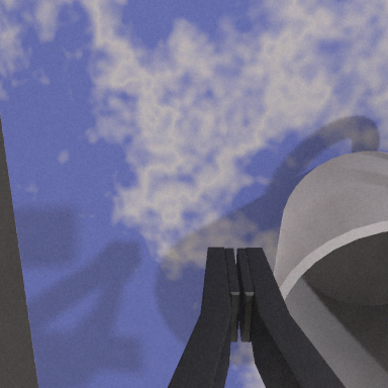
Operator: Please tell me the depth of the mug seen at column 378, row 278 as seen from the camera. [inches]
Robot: The depth is 8.5 inches.
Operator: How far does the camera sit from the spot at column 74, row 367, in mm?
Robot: It's about 286 millimetres away.
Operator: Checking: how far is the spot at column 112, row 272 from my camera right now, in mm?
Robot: Roughly 258 millimetres.
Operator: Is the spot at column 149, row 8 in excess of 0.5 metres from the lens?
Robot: No.
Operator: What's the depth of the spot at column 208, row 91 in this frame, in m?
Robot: That's 0.215 metres.
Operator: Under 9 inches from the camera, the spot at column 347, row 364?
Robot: Yes.
